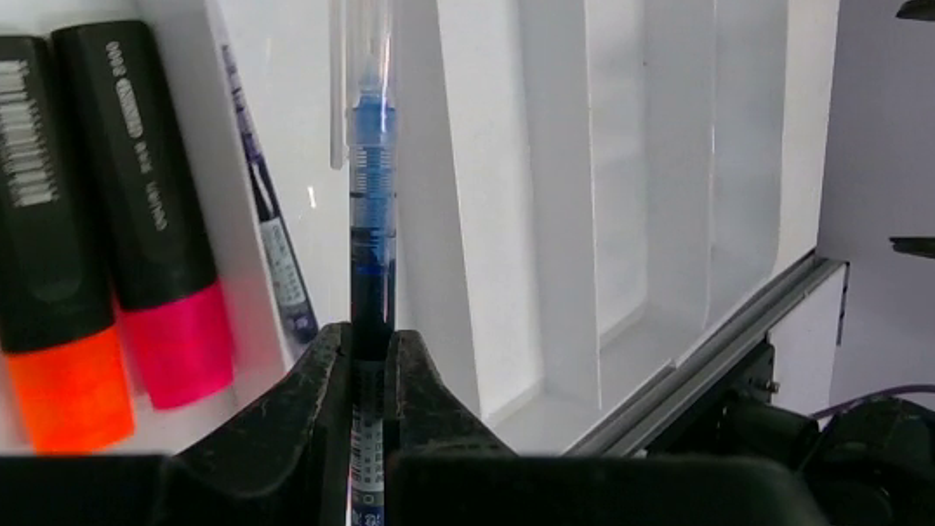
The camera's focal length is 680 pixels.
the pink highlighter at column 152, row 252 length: 0.103 m.
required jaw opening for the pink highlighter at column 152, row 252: 0.025 m.
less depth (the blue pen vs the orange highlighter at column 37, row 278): The blue pen.
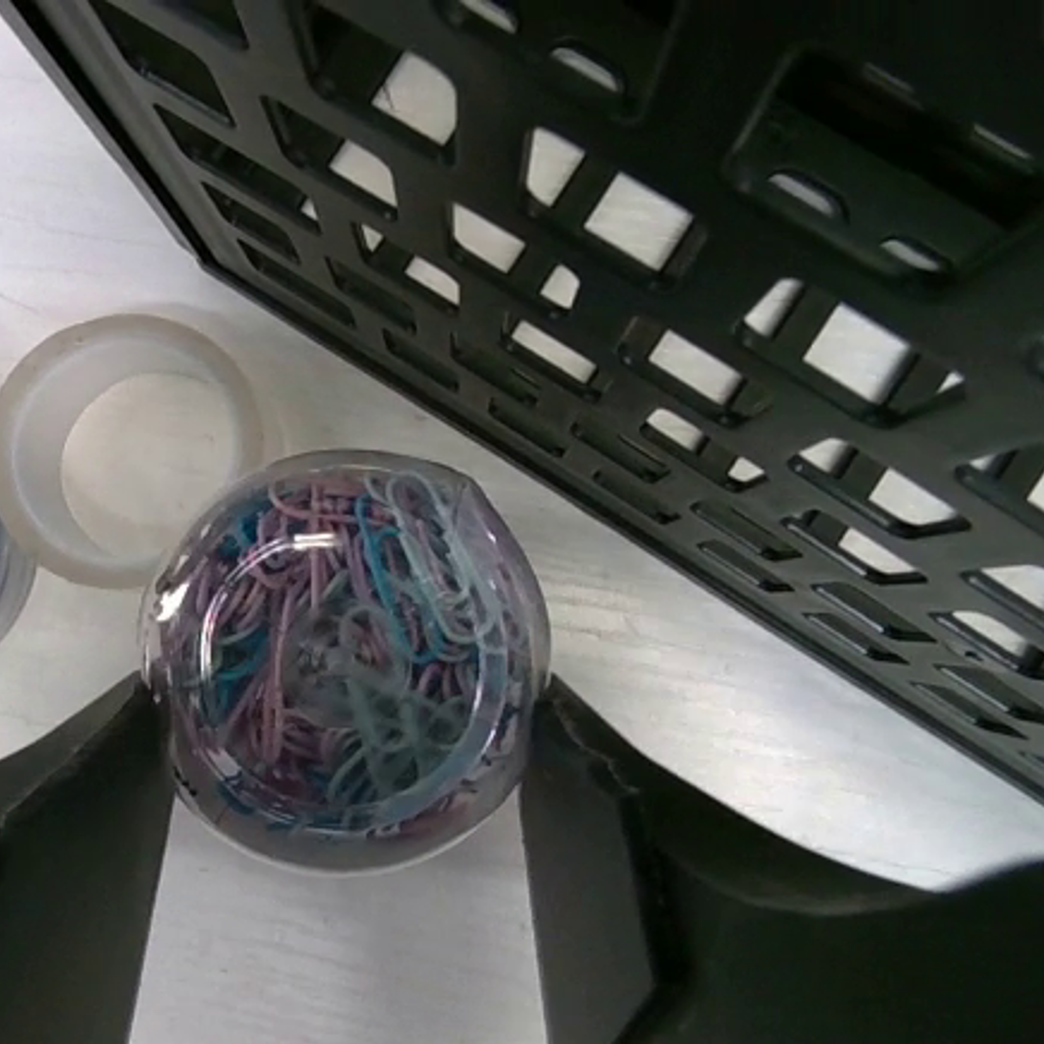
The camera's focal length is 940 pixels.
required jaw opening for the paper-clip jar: 0.057 m.
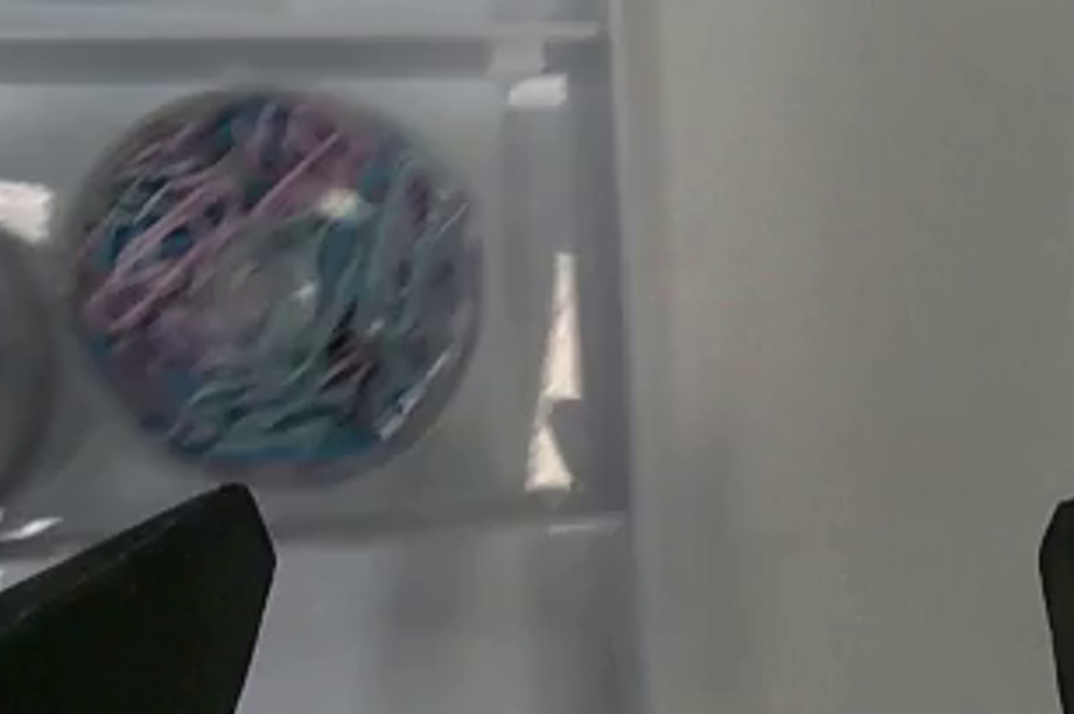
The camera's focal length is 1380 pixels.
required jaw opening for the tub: 0.058 m.
